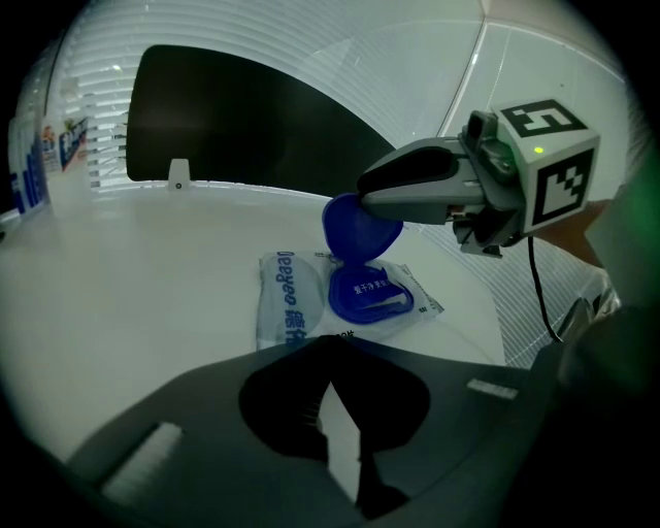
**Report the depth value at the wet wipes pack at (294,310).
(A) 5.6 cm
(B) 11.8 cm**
B

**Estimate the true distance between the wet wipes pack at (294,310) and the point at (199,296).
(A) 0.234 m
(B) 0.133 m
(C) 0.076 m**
C

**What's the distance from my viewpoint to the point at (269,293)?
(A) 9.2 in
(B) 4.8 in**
B

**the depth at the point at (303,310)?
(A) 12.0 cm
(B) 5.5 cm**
A

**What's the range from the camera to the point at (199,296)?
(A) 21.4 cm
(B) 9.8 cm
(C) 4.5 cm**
B

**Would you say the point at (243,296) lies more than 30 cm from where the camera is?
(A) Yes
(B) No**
B

